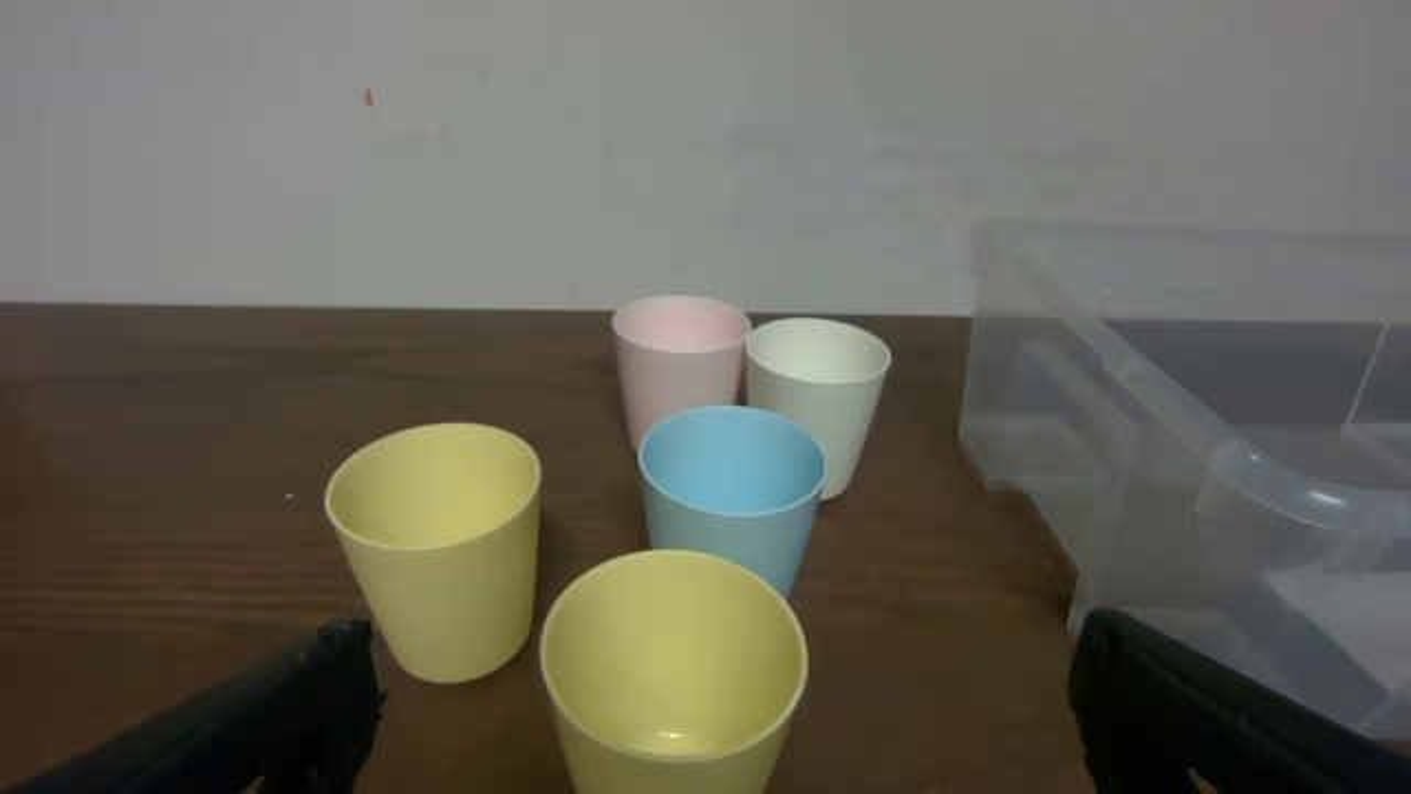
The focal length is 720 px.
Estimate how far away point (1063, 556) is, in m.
0.368
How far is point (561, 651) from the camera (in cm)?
21.4
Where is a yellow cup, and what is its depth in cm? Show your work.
Location: (433, 492)
Edges: (433, 426), (433, 680)
Apparent span = 680 - 426 = 254 px
Real span ≈ 9.9 cm
Depth = focal length × real span / apparent span = 720 × 9.9 / 254 = 28.1 cm
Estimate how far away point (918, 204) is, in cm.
56.8
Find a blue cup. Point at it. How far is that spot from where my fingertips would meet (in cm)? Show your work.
Where the fingertips would meet: pixel (704, 652), depth ≈ 9.5 cm
Blue cup: pixel (733, 462), depth ≈ 32.2 cm
Forward = object depth - fingertip depth = 32.2 - 9.5 = 22.7 cm
Right of the fingertips ≈ 1.0 cm
Down from the fingertips ≈ -0.5 cm
Total distance = √(forward² + right² + down²) = √(22.7² + 1.0² + (-0.5)²) = 22.7 cm
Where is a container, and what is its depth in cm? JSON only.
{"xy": [1187, 406], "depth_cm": 24.5}
